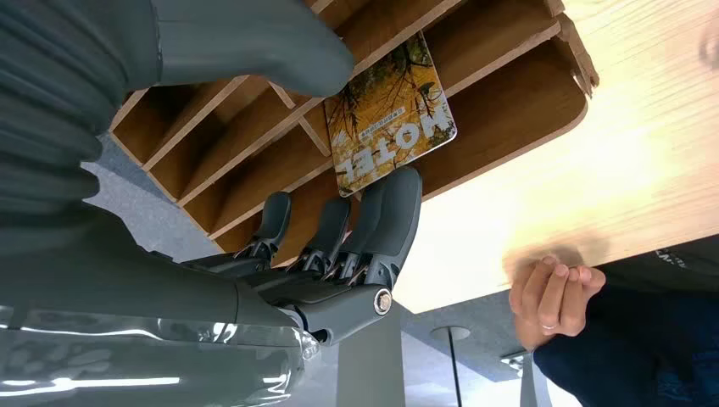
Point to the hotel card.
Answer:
[390, 115]

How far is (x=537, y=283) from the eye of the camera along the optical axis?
1.140ft

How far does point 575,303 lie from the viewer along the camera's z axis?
1.059ft

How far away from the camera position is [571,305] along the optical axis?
0.324m
